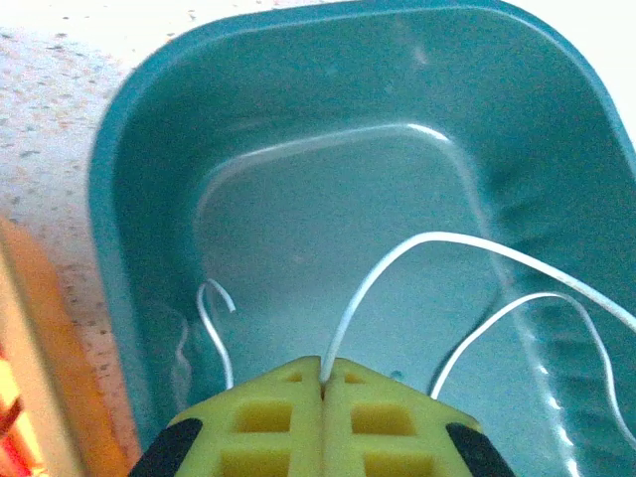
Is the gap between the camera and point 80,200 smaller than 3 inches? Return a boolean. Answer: False
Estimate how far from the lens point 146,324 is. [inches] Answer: 3.6 inches.
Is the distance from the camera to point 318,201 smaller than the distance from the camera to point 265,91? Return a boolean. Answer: False
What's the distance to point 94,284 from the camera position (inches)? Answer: 5.6 inches.
